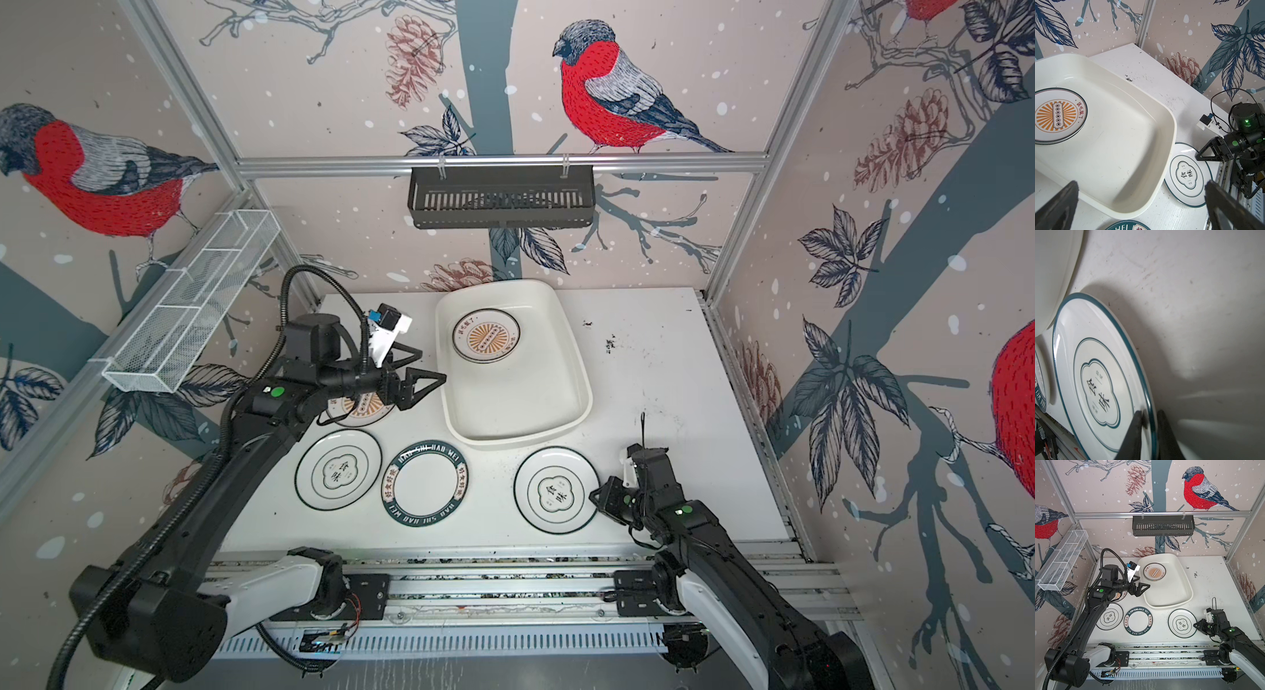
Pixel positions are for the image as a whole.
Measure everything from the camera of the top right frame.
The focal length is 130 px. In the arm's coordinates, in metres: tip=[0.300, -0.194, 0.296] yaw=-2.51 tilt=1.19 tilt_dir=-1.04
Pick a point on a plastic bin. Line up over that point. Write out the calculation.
Plastic bin: at (1117, 149)
Where the gripper would land: (1112, 214)
Error right in the image ≈ 0.003 m
Error up in the image ≈ 0.158 m
Image right, in the arm's axes = (cos(yaw), sin(yaw)) = (cos(-2.51), sin(-2.51)) = (-0.807, -0.590)
Image up, in the arm's axes = (-sin(yaw), cos(yaw)) = (0.590, -0.807)
Move = error right * image right + error up * image up = 0.003 * (-0.807, -0.590) + 0.158 * (0.590, -0.807) = (0.091, -0.129) m
Goal = tip + move = (0.300, -0.194) + (0.091, -0.129) = (0.391, -0.323) m
Length of the move = sqrt(0.091^2 + (-0.129)^2) = 0.158 m
Lined up to begin with (within 0.02 m)? 0.158 >= 0.02, so no
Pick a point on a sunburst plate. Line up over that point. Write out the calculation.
Sunburst plate: at (1049, 116)
Where the gripper would land: (1112, 214)
Error right in the image ≈ -0.205 m
Error up in the image ≈ 0.218 m
Image right, in the arm's axes = (cos(yaw), sin(yaw)) = (cos(-2.51), sin(-2.51)) = (-0.807, -0.590)
Image up, in the arm's axes = (-sin(yaw), cos(yaw)) = (0.590, -0.807)
Move = error right * image right + error up * image up = -0.205 * (-0.807, -0.590) + 0.218 * (0.590, -0.807) = (0.294, -0.055) m
Goal = tip + move = (0.300, -0.194) + (0.294, -0.055) = (0.594, -0.249) m
Length of the move = sqrt(0.294^2 + (-0.055)^2) = 0.299 m
Lined up to begin with (within 0.02 m)? 0.299 >= 0.02, so no
